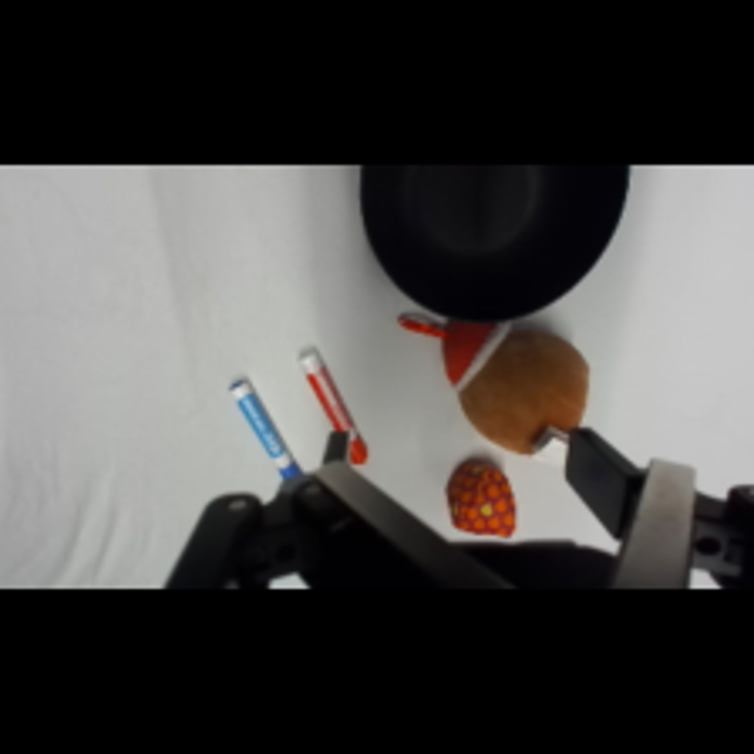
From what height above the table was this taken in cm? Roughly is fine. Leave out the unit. 36
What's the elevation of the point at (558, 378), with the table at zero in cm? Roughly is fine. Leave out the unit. 7
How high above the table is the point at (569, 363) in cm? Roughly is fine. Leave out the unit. 6
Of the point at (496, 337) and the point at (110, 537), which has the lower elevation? point at (110, 537)
